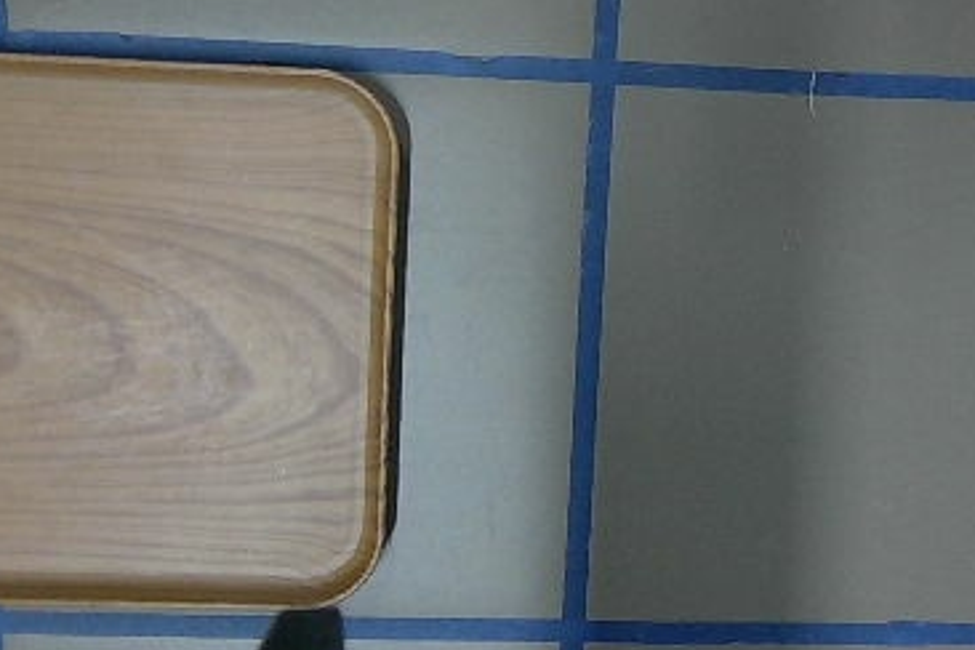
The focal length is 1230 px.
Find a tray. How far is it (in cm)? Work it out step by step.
Location: (51, 318)
Edge pixels: (68, 604), (84, 58)
Size in the image = √((84 - 68)² + (604 - 58)²) = 546 px
True size ≈ 22.7 cm
Distance = focal length × true size / size in the image = 1230 × 22.7 / 546 = 51.1 cm
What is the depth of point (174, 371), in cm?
50.7
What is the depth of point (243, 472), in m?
0.513
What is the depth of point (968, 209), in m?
0.527
